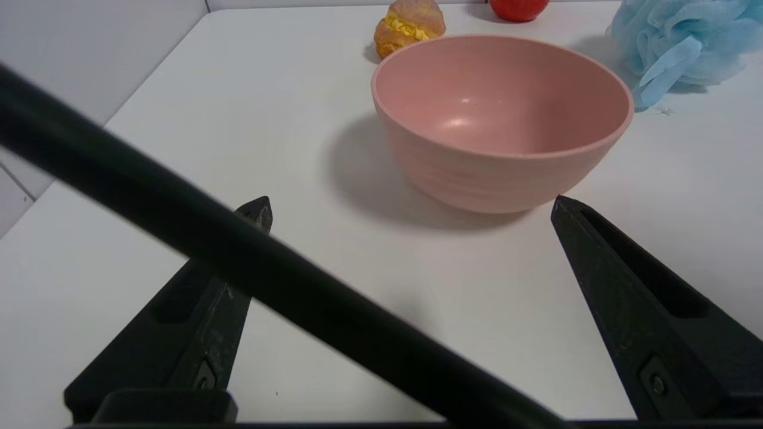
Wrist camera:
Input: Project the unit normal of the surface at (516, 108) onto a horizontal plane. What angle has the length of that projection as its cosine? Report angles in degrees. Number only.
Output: 31
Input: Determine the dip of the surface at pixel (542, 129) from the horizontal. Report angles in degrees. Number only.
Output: 57
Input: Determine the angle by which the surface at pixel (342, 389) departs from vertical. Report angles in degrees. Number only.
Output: 90
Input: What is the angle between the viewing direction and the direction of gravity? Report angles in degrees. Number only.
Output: 44
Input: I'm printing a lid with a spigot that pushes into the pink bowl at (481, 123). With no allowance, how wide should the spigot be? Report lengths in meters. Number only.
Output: 0.138
